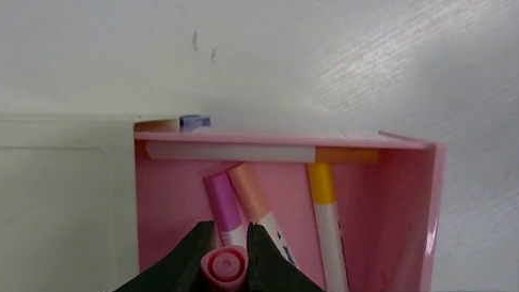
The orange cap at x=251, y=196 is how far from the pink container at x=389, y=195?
The distance is about 70 millimetres.
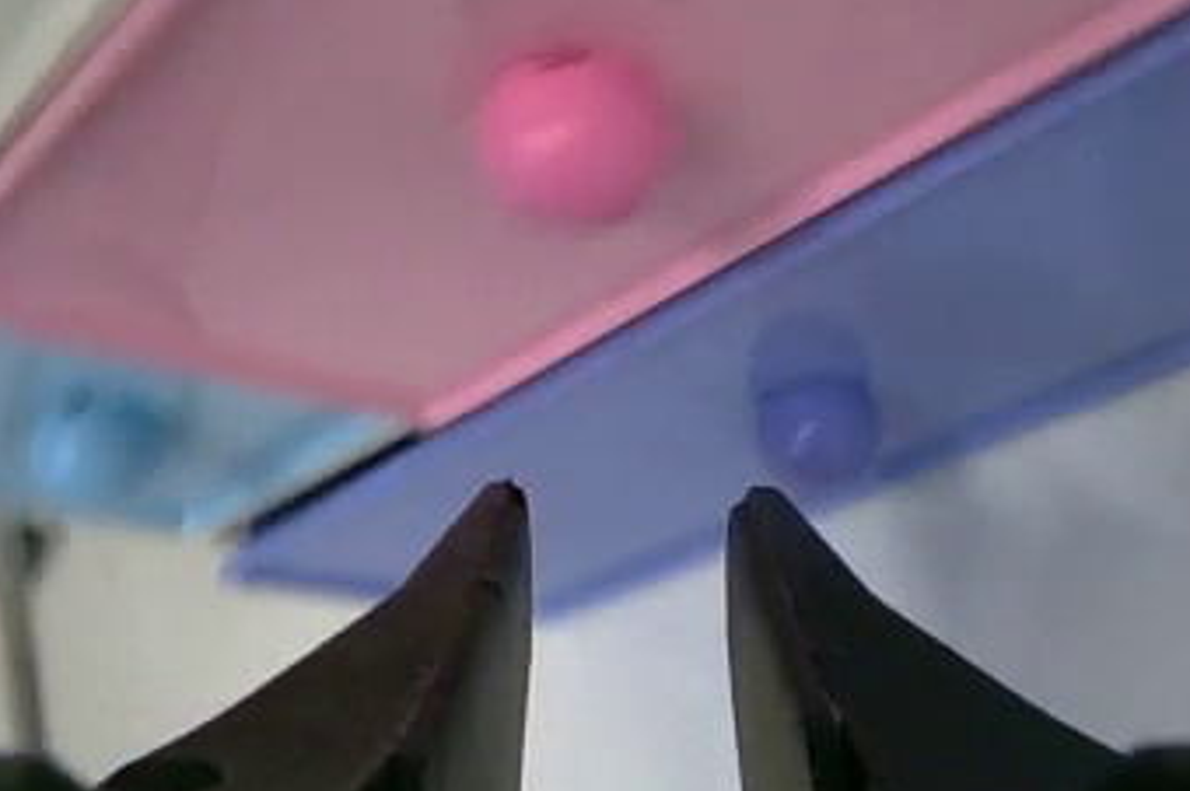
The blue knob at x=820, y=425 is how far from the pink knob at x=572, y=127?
The distance is about 87 millimetres.
